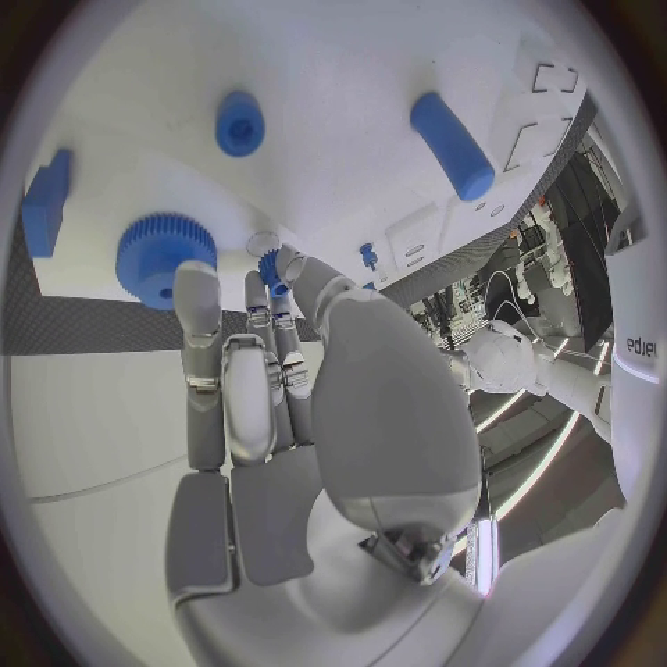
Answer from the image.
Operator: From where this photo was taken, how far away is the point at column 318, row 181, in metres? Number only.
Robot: 0.089
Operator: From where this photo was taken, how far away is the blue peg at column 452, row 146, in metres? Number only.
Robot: 0.048
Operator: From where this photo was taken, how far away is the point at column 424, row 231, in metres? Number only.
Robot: 0.173
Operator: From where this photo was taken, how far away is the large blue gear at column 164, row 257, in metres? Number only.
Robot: 0.074
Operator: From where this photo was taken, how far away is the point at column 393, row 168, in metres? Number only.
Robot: 0.090
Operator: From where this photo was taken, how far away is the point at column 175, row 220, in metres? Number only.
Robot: 0.070
